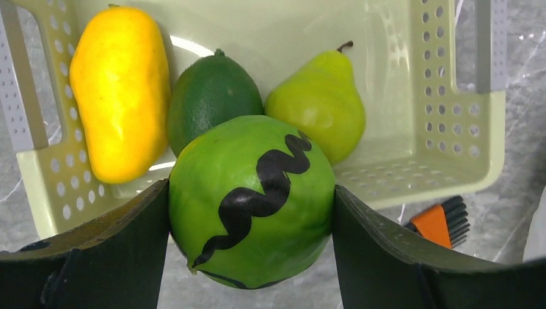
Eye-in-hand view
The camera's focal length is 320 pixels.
Which is closer to where the photo was taken from, the spot at pixel (267, 67) or the spot at pixel (90, 196)?
That's the spot at pixel (90, 196).

Can you tell how far the dark-striped green plastic ball near (252, 200) is from the camera?
The camera is 4.5 inches from the dark-striped green plastic ball near (252, 200).

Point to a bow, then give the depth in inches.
I don't see any bow in this image.

